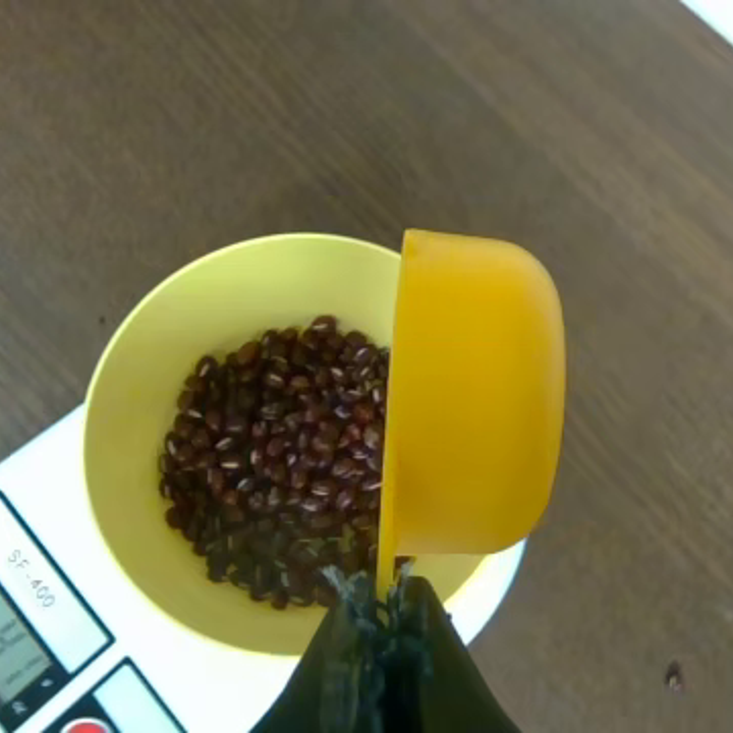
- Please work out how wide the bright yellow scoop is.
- 2.7 cm
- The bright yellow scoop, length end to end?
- 5.1 cm
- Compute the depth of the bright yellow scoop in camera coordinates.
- 9.8 cm
